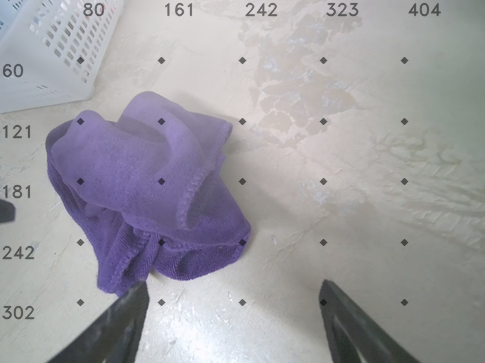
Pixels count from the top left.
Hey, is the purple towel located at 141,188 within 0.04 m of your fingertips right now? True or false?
false
